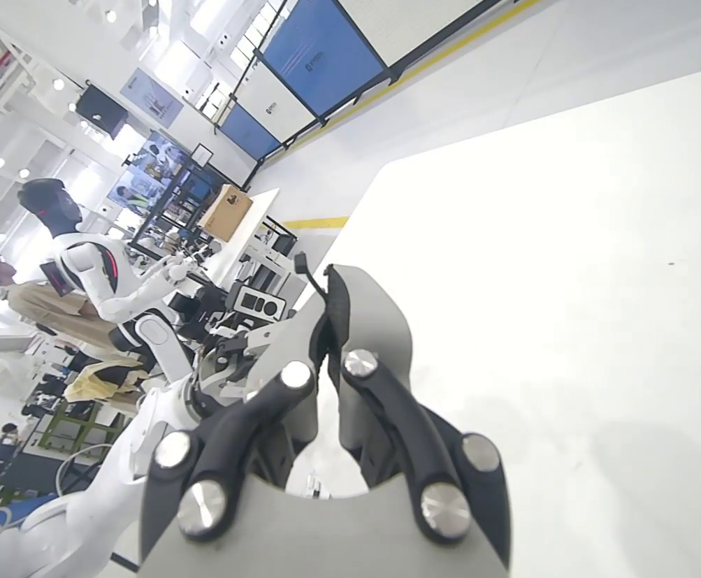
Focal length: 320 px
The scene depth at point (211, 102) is 4.43 m.
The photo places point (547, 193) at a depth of 0.37 m.
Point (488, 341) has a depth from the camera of 0.34 m.
